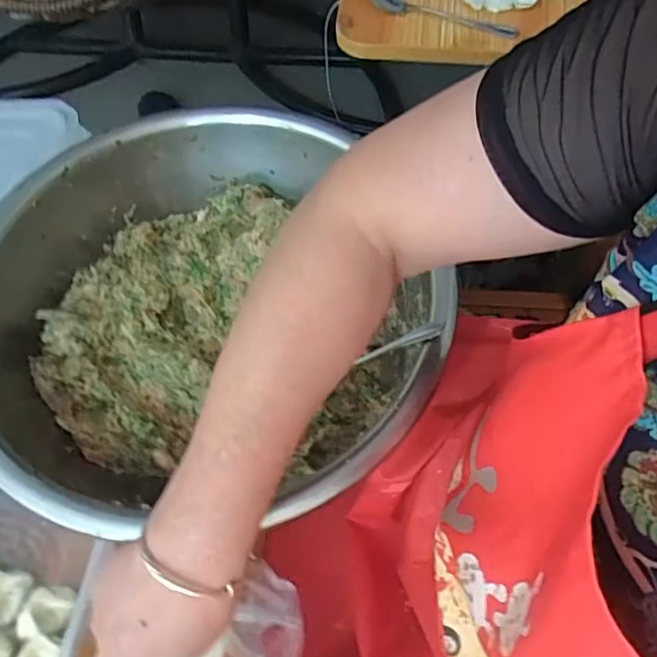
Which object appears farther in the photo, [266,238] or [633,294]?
[266,238]

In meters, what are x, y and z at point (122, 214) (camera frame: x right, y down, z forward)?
(-0.207, -0.115, 0.610)

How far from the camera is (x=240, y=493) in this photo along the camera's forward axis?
1.037 ft

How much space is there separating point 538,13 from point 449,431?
0.407m

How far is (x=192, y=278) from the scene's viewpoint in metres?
0.547

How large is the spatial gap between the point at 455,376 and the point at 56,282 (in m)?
0.394

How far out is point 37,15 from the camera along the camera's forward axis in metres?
0.873

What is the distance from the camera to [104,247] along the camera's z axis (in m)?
0.606

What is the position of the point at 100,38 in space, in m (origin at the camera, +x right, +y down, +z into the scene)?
(-0.651, -0.833, 1.731)

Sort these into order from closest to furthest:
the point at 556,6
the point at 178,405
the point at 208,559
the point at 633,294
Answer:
the point at 633,294 → the point at 208,559 → the point at 178,405 → the point at 556,6

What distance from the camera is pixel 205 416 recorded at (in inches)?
12.70

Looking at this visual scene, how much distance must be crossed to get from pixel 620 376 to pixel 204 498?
0.691 ft

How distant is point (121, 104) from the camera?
5.704 feet

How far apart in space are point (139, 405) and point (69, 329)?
0.279ft

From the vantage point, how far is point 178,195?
63.7 centimetres

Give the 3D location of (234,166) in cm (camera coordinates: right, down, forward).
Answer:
(-9.5, -16.6, 60.8)

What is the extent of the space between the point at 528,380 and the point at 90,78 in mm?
1832

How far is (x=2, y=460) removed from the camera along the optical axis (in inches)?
15.82

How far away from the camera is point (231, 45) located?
67.78 inches

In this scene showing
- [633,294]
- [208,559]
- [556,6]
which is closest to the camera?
[633,294]

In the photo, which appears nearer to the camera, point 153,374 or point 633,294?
point 633,294

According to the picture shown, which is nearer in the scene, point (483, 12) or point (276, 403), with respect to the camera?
point (276, 403)

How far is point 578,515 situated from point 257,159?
477 mm
